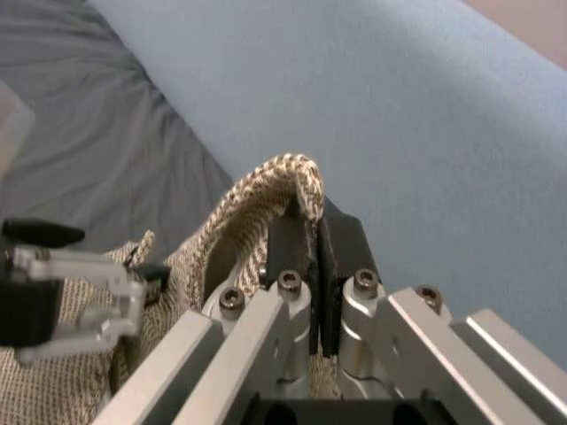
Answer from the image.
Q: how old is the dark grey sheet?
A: can't tell from the photo
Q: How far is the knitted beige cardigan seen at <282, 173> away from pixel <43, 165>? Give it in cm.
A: 51.7 cm
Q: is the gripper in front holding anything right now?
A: yes, some fabric
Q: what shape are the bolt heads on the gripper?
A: round
